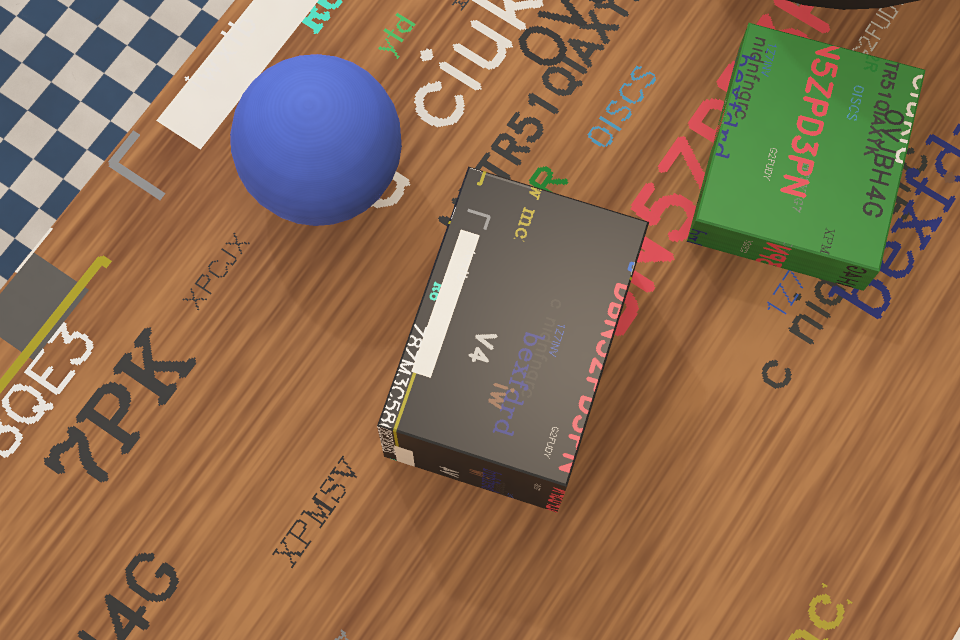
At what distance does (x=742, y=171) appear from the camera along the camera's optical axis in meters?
0.605

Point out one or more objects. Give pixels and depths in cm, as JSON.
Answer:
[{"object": "box", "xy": [807, 157], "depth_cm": 60.7}]

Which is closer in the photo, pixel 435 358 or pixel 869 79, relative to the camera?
pixel 435 358

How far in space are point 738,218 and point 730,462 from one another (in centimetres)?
9.6

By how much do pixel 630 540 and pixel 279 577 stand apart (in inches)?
5.33

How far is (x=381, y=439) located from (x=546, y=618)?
94 mm

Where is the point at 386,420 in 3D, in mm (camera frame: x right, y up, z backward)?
(-33, -36, -543)

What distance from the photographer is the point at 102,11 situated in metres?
1.324

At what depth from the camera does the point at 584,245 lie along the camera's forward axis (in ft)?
1.847

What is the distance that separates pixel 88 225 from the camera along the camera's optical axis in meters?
0.622

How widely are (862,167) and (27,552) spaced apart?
0.358 m

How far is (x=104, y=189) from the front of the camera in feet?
2.057

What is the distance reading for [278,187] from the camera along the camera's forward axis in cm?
57.5

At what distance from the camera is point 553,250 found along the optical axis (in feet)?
1.844

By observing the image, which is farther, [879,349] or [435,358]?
[879,349]

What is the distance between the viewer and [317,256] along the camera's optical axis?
24.41 inches

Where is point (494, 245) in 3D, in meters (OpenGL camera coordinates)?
(0.005, 0.027, -0.562)

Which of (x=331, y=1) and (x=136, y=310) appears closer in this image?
(x=136, y=310)
